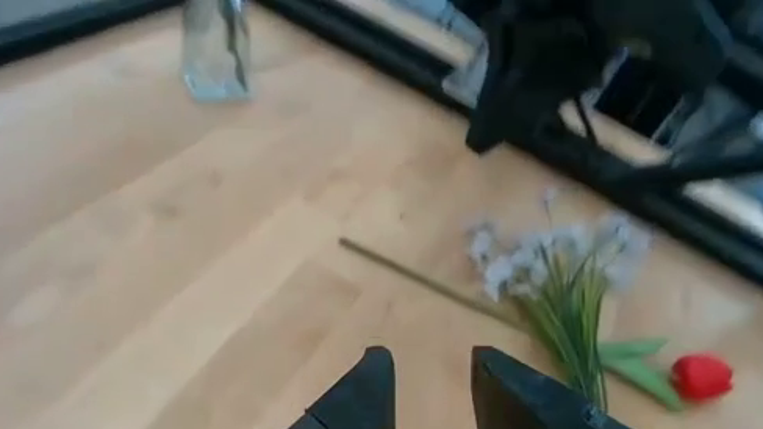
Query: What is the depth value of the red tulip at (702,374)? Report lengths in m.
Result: 0.389 m
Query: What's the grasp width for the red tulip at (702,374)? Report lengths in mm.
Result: 44 mm
